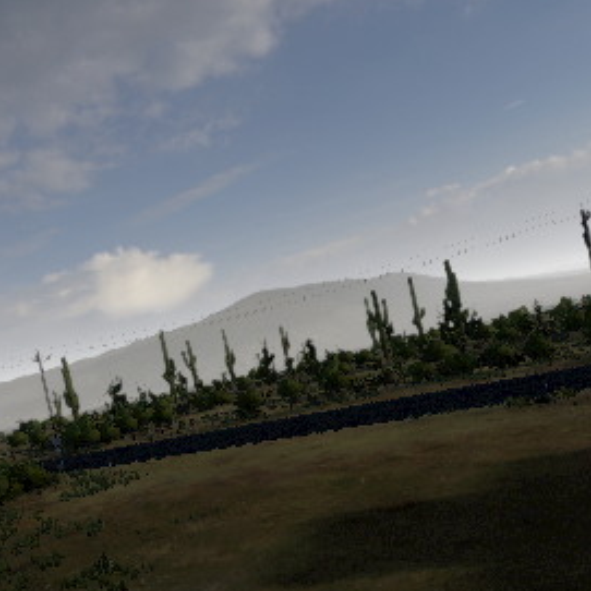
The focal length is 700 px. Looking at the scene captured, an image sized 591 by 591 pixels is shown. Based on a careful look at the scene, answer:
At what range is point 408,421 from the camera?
3282 cm

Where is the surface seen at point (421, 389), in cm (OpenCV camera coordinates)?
(730, 597, 4435)

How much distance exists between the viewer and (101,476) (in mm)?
33601

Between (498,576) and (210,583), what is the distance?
6.39m

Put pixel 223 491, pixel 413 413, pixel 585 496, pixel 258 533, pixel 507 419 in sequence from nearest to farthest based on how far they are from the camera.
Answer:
1. pixel 585 496
2. pixel 258 533
3. pixel 223 491
4. pixel 507 419
5. pixel 413 413

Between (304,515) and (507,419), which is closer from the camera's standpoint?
(304,515)

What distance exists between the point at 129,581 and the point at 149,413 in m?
45.1

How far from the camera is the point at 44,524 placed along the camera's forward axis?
86.9 feet

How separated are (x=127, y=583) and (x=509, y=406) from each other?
19162mm

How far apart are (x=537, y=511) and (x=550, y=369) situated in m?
25.5

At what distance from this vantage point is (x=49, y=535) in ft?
80.4

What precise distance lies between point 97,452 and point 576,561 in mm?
39763

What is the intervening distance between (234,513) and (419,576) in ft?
31.7

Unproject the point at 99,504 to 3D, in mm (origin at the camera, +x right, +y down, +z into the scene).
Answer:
(-8458, 9100, 28354)

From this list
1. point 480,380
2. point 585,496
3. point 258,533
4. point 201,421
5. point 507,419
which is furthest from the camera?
point 201,421

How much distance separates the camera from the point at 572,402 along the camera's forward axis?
29824 mm

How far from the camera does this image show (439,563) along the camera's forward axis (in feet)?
48.1

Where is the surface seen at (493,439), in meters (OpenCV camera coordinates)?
(6.73, 5.24, 26.01)

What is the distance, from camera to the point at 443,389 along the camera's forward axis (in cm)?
4271

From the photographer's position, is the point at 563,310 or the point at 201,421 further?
the point at 563,310

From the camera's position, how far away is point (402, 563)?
14970mm

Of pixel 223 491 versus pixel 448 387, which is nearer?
pixel 223 491

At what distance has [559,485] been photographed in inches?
746
